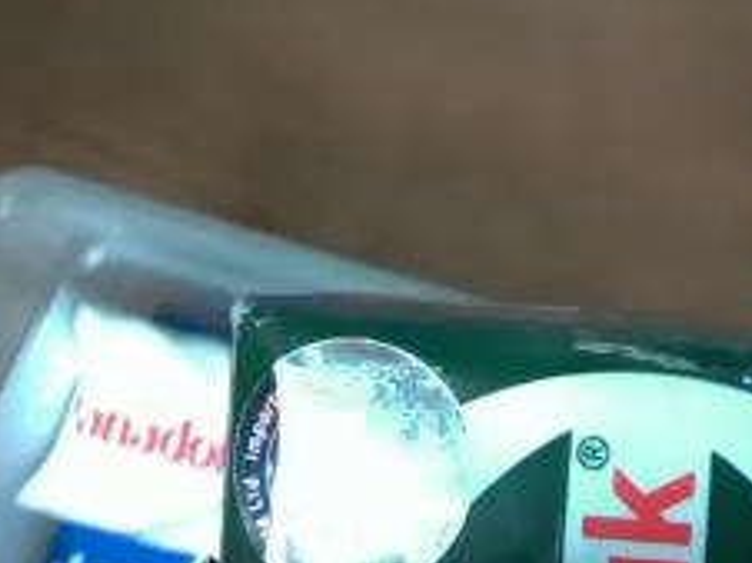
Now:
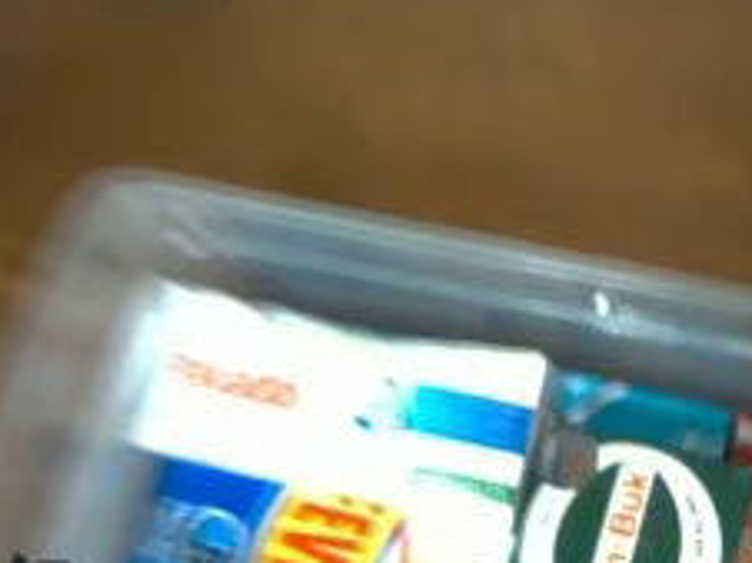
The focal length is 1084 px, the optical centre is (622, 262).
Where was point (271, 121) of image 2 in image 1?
[236, 83]
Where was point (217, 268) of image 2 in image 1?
[139, 285]
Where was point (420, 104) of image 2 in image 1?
[416, 78]
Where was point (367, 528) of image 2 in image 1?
out of view
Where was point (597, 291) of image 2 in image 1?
hidden
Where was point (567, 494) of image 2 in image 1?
out of view
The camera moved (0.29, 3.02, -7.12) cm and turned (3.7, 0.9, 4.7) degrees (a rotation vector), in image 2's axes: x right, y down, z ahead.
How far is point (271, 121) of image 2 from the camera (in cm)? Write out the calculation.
In image 1: (236, 83)
Lens distortion: small
With the camera's turn undone = (236, 83) rotated by (-3.7, -0.9, -4.7) degrees = (209, 186)
Disparity in y = 186 - 121 = 65 px
Pixels from centre = 186 - 262 = -76 px
Depth = (focal length * move down - pixels from centre * move ahead) / disparity = (1084 * 3.02 - (-76) * (-7.12)) / 65 = (3273.68 - 541.12) / 65 = 2732.56 / 65 = 42.0 cm
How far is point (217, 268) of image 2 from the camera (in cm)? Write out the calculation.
In image 1: (139, 285)
Lens distortion: small
With the camera's turn undone = (139, 285) rotated by (-3.7, -0.9, -4.7) degrees = (123, 396)
Disparity in y = 396 - 268 = 128 px
Pixels from centre = 396 - 262 = 134 px
Depth = (focal length * move down - pixels from centre * move ahead) / disparity = (1084 * 3.02 - 134 * (-7.12)) / 128 = (3273.68 - (-954.08)) / 128 = 4227.76 / 128 = 33.0 cm
